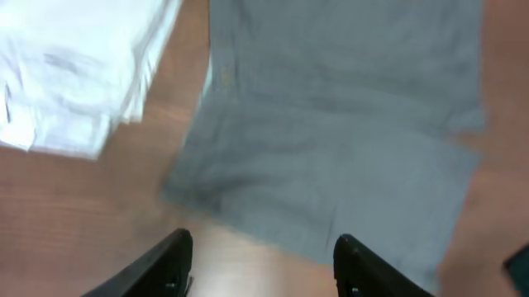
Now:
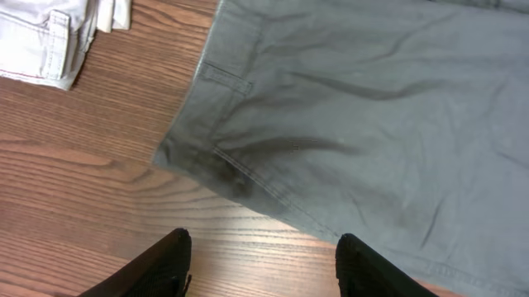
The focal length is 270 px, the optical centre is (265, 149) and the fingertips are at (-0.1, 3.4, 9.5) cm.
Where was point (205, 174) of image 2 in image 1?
[193, 199]
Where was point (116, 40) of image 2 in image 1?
[132, 128]
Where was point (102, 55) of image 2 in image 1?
[121, 138]
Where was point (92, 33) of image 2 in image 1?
[118, 125]
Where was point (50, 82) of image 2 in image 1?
[85, 155]
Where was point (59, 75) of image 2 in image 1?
[96, 150]
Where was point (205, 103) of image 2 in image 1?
[189, 161]
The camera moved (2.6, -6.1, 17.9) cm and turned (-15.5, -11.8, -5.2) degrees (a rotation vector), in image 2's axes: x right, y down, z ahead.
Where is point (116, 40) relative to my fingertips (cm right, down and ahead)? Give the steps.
Same point in image 1: (132, 128)
Lens distortion: small
Corrected for the turn = (132, 128) rotated by (15.5, 11.8, 5.2) degrees = (195, 46)
Parallax in x = 195 - 116 = 79 px
Pixels from centre = 195 - 265 = -70 px
Depth = (focal length * move right - pixels from centre * move ahead) / parallax = (270 * 2.6 - (-70) * 17.9) / 79 = (702 - (-1253)) / 79 = 1955 / 79 = 24.7 cm
Right of the camera ~ -13.8 cm
Down from the camera ~ -10.1 cm
From the fingertips = (right, down, depth) - fingertips = (-13.8, -10.1, 24.7) - (-0.1, 3.4, 9.5) = (-13.7, -13.5, 15.2) cm
If I closed now, would that point be between the fingertips? no
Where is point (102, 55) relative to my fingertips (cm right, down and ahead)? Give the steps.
Same point in image 1: (121, 138)
Lens distortion: small
Corrected for the turn = (121, 138) rotated by (15.5, 11.8, 5.2) degrees = (186, 56)
Parallax in x = 186 - 102 = 84 px
Pixels from centre = 186 - 265 = -79 px
Depth = (focal length * move right - pixels from centre * move ahead) / parallax = (270 * 2.6 - (-79) * 17.9) / 84 = (702 - (-1414.1)) / 84 = 2116.1 / 84 = 25.2 cm
Right of the camera ~ -15.5 cm
Down from the camera ~ -8.8 cm
From the fingertips = (right, down, depth) - fingertips = (-15.5, -8.8, 25.2) - (-0.1, 3.4, 9.5) = (-15.4, -12.2, 15.7) cm
If I closed now, would that point be between the fingertips? no
